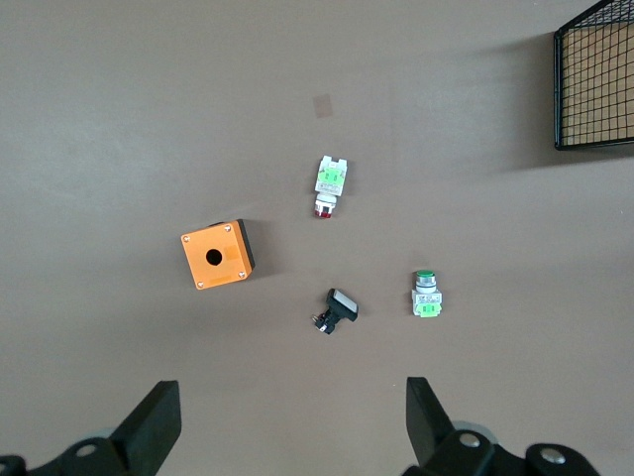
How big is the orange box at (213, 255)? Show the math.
True span ≈ 8.2 cm
Edges: (188, 263), (248, 246)
Span in the image = √((248 − 188)² + (263 − 246)²) = 62 px
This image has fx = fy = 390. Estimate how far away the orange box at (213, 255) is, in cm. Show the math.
Depth = focal length × true span ÷ span in the image = 390 × 8.2 ÷ 62 = 51.6 cm
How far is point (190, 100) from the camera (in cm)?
53.3
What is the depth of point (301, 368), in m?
0.600
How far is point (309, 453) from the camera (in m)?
0.626
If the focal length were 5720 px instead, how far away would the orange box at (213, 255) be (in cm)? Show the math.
Depth = focal length × true span ÷ span in the image = 5720 × 8.2 ÷ 62 = 756.5 cm
